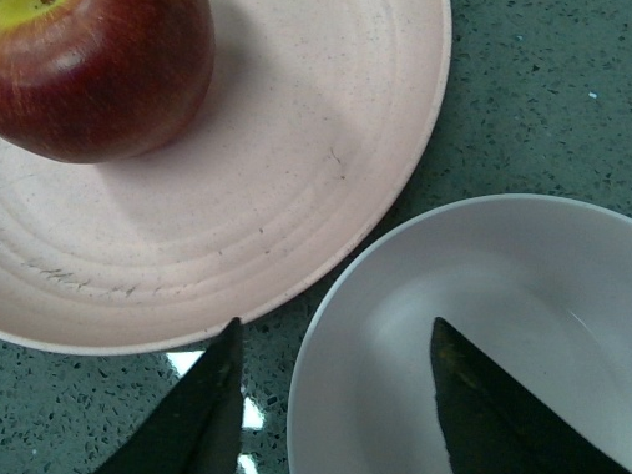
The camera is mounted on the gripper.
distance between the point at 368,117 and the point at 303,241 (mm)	51
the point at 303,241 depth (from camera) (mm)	163
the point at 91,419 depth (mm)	168
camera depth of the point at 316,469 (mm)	128
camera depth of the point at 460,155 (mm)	180
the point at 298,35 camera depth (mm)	189
